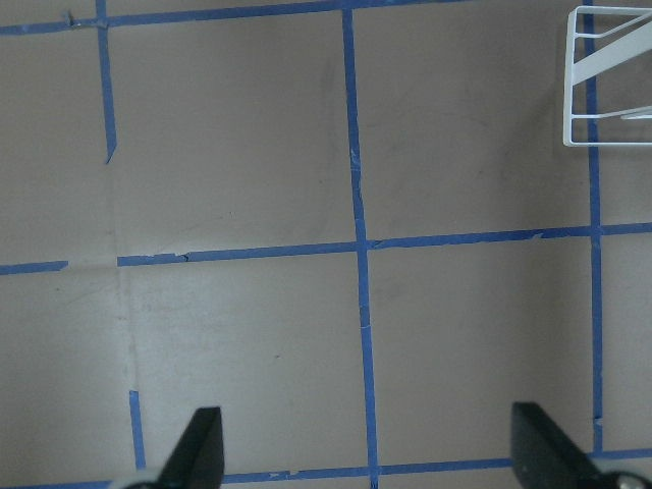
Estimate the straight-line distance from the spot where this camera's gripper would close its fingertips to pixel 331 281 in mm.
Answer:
322

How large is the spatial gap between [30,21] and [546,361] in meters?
0.624

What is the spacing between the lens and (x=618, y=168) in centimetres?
47.1

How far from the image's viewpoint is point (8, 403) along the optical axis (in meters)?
0.492

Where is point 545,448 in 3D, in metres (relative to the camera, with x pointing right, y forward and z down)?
(0.055, 0.122, 0.054)

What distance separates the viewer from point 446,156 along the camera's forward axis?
0.471 m

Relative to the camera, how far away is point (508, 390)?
48.8 cm

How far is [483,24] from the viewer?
0.461 meters

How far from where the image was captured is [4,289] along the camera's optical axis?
0.483 meters

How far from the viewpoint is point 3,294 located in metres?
0.483

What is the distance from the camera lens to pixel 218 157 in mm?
472

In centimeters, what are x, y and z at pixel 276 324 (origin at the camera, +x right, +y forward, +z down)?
(-5.7, 48.4, 8.5)

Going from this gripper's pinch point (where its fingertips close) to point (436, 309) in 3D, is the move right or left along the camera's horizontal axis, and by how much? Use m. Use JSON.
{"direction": "right", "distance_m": 0.096}

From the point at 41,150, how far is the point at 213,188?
0.178 metres

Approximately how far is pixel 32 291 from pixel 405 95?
43.0 cm

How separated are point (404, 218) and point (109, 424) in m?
0.376

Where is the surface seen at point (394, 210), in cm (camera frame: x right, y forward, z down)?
(6.3, 47.5, -3.1)

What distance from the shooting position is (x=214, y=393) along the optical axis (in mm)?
490

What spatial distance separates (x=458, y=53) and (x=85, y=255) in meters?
0.427

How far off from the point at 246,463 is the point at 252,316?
0.515ft

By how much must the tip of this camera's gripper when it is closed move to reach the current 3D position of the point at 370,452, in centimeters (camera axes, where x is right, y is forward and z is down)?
(2.9, 33.4, 16.2)

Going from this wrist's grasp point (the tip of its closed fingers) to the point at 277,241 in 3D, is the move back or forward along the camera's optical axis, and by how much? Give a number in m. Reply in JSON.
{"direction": "forward", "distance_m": 0.318}
